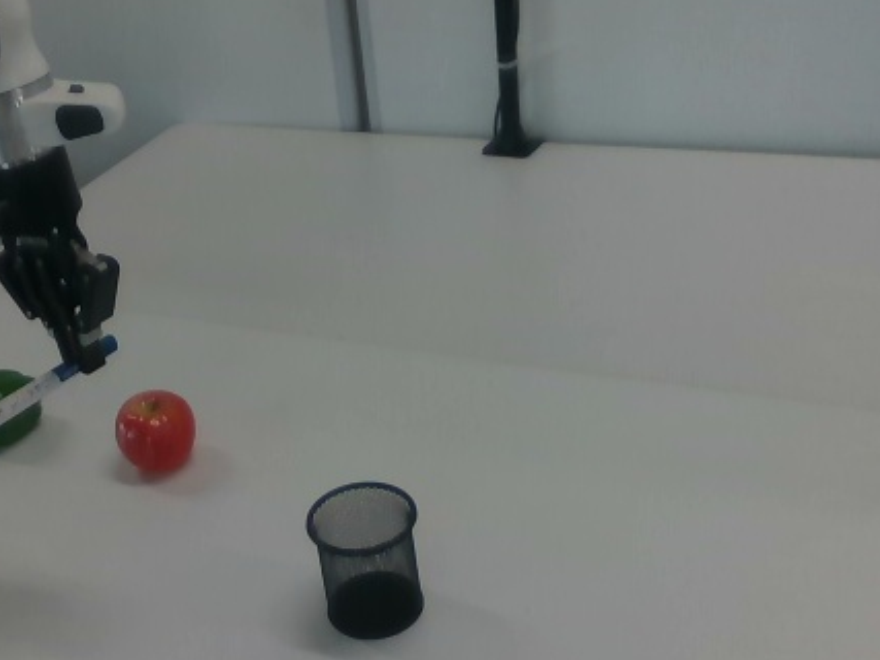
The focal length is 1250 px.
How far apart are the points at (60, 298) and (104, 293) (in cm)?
3.6
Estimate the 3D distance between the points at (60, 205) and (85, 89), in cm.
8.5
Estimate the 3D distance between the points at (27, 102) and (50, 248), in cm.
11.3
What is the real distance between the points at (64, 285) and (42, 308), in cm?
4.3
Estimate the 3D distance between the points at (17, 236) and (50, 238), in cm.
2.5
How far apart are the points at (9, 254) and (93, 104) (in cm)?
15.7
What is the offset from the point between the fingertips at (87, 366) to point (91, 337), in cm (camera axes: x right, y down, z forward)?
0.8, -2.2, -2.3
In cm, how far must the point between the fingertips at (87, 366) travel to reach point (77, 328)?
4.9
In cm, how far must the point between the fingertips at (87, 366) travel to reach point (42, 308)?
5.9
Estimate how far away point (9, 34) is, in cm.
85.9
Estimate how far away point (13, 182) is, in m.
0.896
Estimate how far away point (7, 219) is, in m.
0.910
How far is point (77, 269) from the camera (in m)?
0.947
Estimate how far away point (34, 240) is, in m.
0.943
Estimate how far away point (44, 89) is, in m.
0.888
